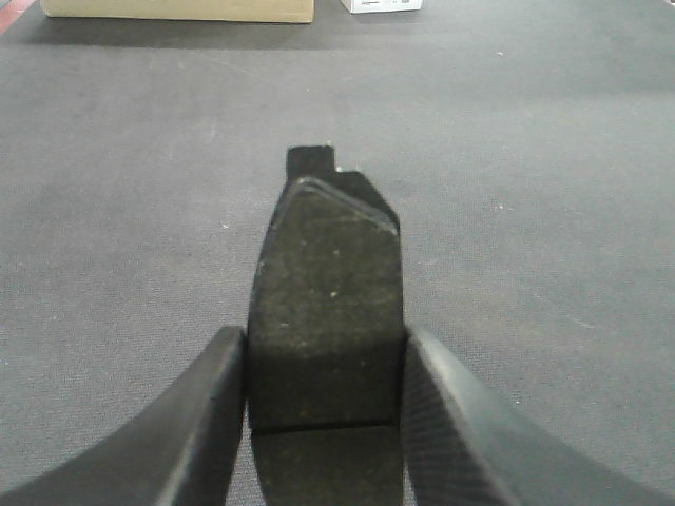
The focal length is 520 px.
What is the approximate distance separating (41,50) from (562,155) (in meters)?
0.729

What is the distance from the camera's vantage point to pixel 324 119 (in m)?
0.641

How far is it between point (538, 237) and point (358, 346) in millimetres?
424

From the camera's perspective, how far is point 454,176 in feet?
1.827

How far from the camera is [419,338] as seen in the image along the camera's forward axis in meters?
0.111

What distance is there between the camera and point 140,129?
61.0 centimetres

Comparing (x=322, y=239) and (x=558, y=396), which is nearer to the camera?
(x=322, y=239)

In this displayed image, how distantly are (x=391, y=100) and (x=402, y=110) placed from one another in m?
0.026

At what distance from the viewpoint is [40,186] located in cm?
52.2

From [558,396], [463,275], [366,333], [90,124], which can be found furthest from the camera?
[90,124]

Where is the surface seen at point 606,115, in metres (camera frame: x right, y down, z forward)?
(0.364, -0.148, 0.673)

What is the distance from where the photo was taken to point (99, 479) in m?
0.066

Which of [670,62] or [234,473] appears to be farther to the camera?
[670,62]

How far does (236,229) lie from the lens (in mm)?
481

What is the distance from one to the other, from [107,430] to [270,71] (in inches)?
21.35

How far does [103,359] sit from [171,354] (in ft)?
0.153

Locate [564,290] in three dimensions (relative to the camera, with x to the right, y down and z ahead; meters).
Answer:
(0.201, 0.050, 0.436)

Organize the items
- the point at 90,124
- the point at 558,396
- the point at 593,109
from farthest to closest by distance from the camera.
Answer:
the point at 593,109, the point at 90,124, the point at 558,396

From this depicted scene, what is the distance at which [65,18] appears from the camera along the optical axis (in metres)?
0.865

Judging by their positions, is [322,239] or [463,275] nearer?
[322,239]

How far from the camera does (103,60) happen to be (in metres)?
0.749

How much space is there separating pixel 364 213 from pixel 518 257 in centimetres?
38.8

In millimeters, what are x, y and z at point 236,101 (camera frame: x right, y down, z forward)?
(-111, -165, 667)
